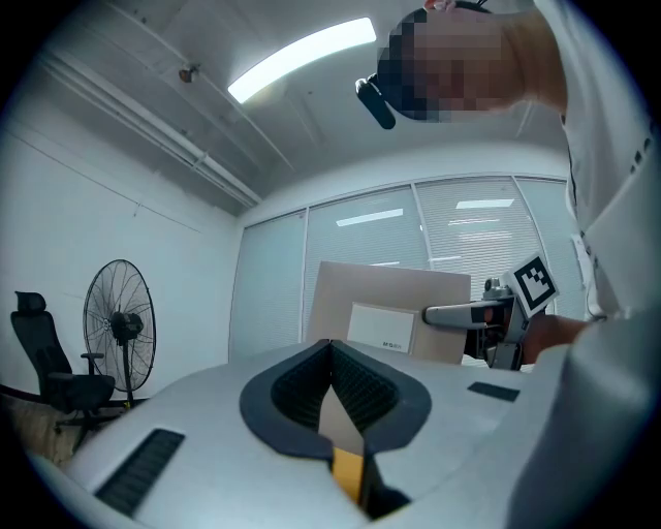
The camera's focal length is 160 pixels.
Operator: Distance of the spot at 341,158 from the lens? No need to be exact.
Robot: About 1.8 m
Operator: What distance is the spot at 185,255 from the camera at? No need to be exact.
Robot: About 1.5 m
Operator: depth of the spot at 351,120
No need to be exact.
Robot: About 1.8 m
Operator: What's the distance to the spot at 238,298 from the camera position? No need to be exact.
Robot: About 1.8 m
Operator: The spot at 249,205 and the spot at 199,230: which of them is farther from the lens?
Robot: The spot at 249,205
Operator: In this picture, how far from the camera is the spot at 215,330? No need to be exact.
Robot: About 1.7 m
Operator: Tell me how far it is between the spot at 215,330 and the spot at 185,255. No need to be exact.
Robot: About 1.0 m
